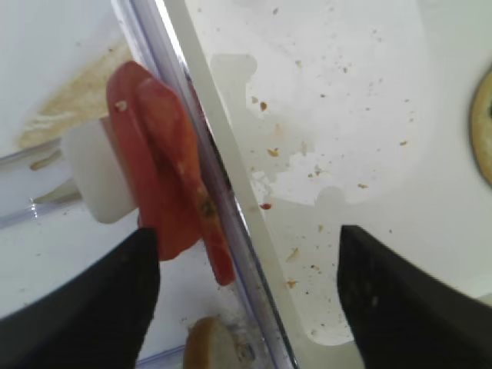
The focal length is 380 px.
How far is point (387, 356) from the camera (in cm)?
8.5
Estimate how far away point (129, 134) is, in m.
0.143
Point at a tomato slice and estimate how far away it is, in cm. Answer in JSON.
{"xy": [154, 132], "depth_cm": 14.0}
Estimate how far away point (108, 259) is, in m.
0.095
